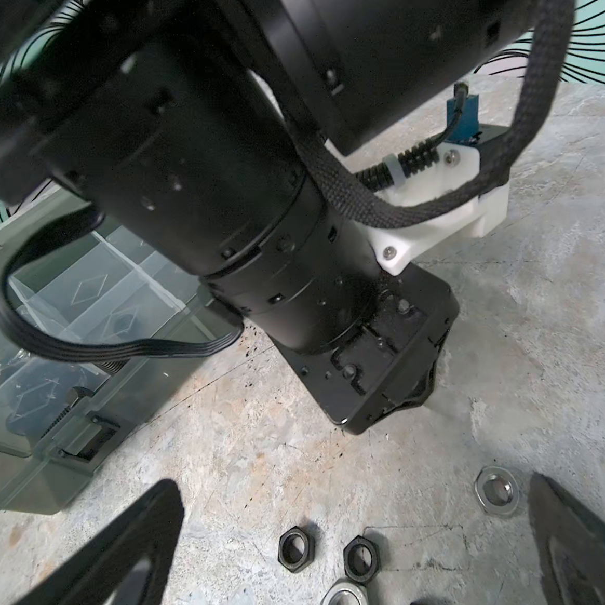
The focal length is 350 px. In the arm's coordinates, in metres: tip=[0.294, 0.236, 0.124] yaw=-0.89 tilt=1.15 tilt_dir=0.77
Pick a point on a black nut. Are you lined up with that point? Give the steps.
Black nut: pixel (359, 552)
Where the gripper would land, going straight down: (390, 546)
Gap right in the picture ≈ -0.016 m
Gap up in the picture ≈ -0.002 m
Picture right, in the arm's axes = (cos(yaw), sin(yaw)) = (cos(-0.89), sin(-0.89)) = (0.629, -0.777)
Picture up, in the arm's axes = (-sin(yaw), cos(yaw)) = (0.777, 0.629)
Move = gap right × picture right + gap up × picture up = -0.016 × (0.629, -0.777) + (-0.002) × (0.777, 0.629) = (-0.012, 0.011) m
New position = tip + move = (0.294, 0.236) + (-0.012, 0.011) = (0.282, 0.247) m
Length of the move = √((-0.012)² + 0.011²) = 0.016 m
Lined up (within 0.02 m)? 0.016 < 0.02, so yes
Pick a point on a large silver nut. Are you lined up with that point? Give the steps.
Large silver nut: pixel (498, 492)
Where the gripper would land, going straight down: (390, 546)
Gap right in the picture ≈ 0.059 m
Gap up in the picture ≈ 0.020 m
Picture right, in the arm's axes = (cos(yaw), sin(yaw)) = (cos(-0.89), sin(-0.89)) = (0.629, -0.777)
Picture up, in the arm's axes = (-sin(yaw), cos(yaw)) = (0.777, 0.629)
Move = gap right × picture right + gap up × picture up = 0.059 × (0.629, -0.777) + 0.020 × (0.777, 0.629) = (0.053, -0.033) m
New position = tip + move = (0.294, 0.236) + (0.053, -0.033) = (0.347, 0.203) m
Length of the move = √(0.053² + (-0.033)²) = 0.062 m
Lined up (within 0.02 m)? 0.062 ≥ 0.02, so no
